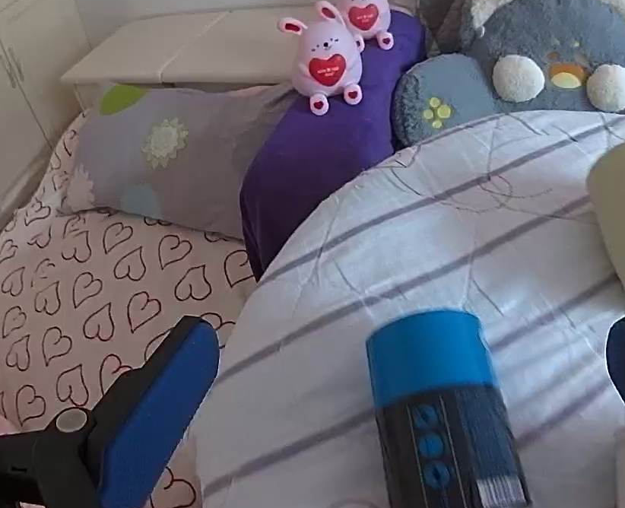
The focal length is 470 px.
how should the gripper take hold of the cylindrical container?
Close the jaws around its sides and lift it straight up without squeezing too hard.
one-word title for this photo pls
Bedroom
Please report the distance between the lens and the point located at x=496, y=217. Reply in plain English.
The range from the camera to the point located at x=496, y=217 is 33.6 cm.
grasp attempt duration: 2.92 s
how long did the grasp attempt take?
2.92 s
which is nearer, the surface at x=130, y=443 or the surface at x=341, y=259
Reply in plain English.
Looking at the surface at x=130, y=443 and the surface at x=341, y=259, what sits nearer the lens is the surface at x=130, y=443.
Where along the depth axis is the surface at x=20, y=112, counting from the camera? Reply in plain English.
Looking through the camera, the surface at x=20, y=112 is about 153.6 cm away.
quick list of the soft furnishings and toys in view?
pillow, purple fabric, patterned sheet, striped cloth, pink bunnies, grey plush
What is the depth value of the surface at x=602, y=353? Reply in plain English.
The range from the camera to the surface at x=602, y=353 is 25.0 cm.
